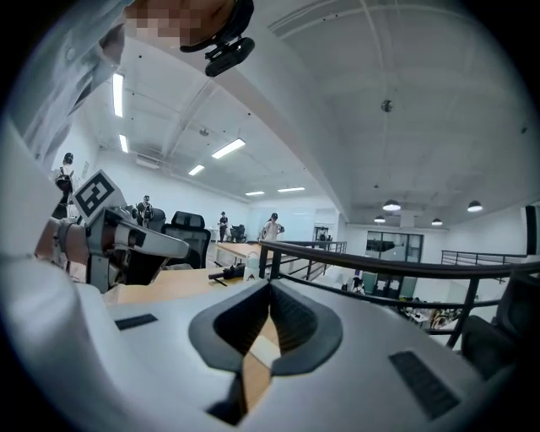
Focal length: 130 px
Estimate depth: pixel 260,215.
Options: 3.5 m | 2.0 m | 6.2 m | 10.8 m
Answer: 6.2 m
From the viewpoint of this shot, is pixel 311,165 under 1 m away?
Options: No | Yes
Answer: No
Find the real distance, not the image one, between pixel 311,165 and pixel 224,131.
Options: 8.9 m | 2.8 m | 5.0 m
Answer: 2.8 m
